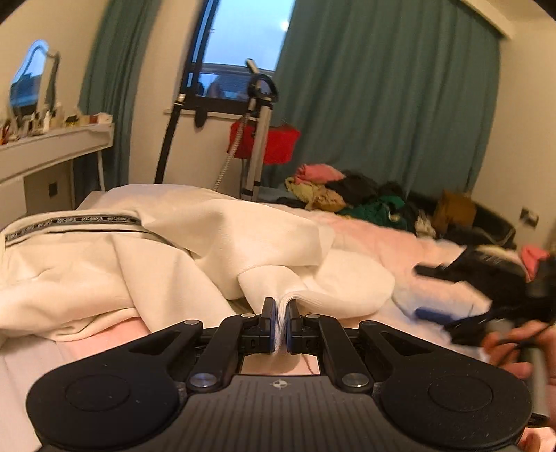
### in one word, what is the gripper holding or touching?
fabric

### Roughly how far is the surface at [490, 263] from the point at [365, 240] in the actual scene? I need it in metres. No need to be exact.
0.4 m

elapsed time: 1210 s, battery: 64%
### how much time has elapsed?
1210 seconds have elapsed.

### How much extra distance from the camera does the surface at [114, 170] have compared with the point at [365, 240]? I need it in metres. No need to be exact.
0.9 m

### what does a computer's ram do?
holds data temporarily while in use

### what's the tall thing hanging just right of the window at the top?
it's a dark green-grey curtain.

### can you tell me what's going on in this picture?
a black gripper is working with a big piece of pale material on a pinkish surface, in a room with a window and a cluttered background.

